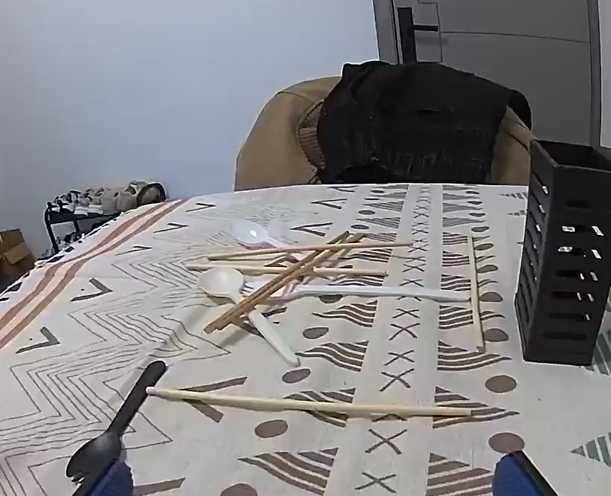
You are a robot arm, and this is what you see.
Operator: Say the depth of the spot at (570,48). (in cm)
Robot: I'd estimate 146.8 centimetres.
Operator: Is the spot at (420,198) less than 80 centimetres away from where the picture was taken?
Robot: Yes
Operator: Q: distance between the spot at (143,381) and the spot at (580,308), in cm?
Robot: Roughly 27.7 centimetres in a straight line.
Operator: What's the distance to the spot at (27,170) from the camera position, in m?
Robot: That's 2.209 metres.
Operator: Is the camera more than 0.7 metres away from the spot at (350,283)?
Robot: No
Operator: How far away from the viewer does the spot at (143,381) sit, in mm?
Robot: Close to 277 millimetres.
